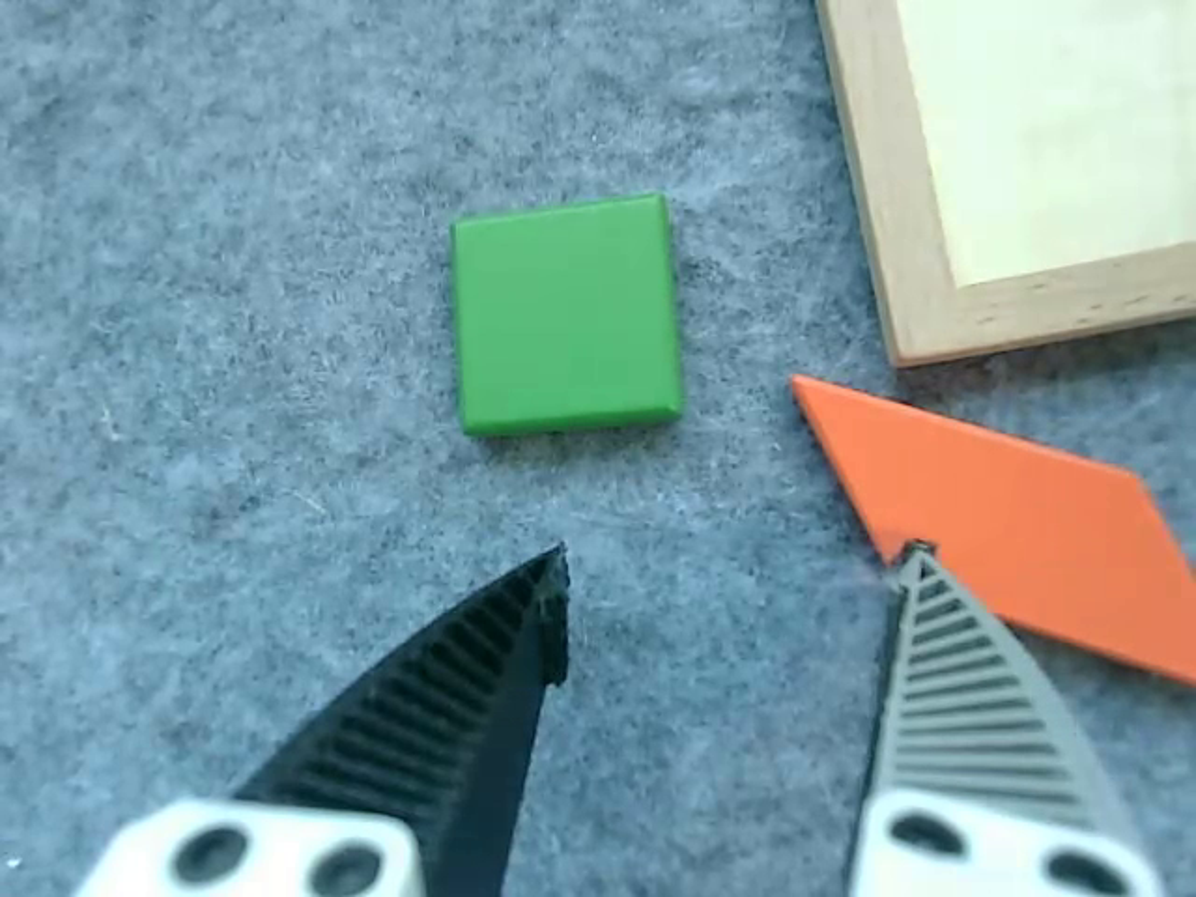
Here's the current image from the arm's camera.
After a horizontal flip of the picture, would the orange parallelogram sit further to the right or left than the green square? left
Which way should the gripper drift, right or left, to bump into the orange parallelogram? right
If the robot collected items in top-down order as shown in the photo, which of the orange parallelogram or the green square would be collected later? the orange parallelogram
